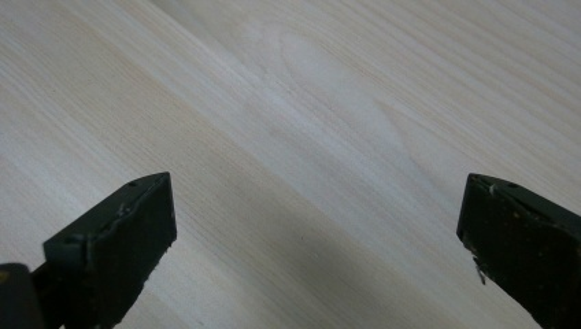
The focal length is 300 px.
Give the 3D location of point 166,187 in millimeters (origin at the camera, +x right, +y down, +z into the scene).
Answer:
(-33, 6, 81)

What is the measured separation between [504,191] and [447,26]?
153 millimetres

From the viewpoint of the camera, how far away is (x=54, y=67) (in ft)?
0.55

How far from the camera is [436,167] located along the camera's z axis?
0.16 meters

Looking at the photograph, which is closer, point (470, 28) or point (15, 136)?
point (15, 136)

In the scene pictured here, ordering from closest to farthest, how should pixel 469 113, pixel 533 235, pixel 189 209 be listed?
pixel 533 235, pixel 189 209, pixel 469 113

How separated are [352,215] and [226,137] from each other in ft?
0.26

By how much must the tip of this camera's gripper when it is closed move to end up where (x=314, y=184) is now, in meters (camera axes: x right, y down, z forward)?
(0.004, 0.004, 0.044)

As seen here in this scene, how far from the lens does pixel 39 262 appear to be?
0.14 meters

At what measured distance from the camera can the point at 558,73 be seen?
0.18m

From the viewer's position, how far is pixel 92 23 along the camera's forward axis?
0.18 m

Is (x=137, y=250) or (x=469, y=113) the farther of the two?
(x=469, y=113)

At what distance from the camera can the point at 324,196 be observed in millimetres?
155

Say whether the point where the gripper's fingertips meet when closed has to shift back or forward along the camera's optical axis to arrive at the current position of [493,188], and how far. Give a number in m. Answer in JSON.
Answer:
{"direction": "back", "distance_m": 0.038}

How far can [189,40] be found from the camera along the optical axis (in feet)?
0.58

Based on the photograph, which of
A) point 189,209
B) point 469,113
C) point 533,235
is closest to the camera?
point 533,235

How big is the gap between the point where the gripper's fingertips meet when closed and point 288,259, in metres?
0.05

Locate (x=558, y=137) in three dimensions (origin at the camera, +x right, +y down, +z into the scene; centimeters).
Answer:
(15.3, -1.5, 16.8)

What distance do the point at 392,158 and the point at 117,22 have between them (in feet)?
0.59

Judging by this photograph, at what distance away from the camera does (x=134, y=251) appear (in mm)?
70

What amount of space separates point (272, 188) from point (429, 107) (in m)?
0.10

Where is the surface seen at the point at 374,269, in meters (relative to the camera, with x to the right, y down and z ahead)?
(0.042, 0.052, 0.146)

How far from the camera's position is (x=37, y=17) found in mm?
176

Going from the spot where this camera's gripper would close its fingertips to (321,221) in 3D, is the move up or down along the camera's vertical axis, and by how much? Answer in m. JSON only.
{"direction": "down", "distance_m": 0.022}

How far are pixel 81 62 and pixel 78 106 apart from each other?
0.091 ft

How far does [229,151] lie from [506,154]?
0.15m

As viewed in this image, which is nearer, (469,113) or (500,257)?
(500,257)
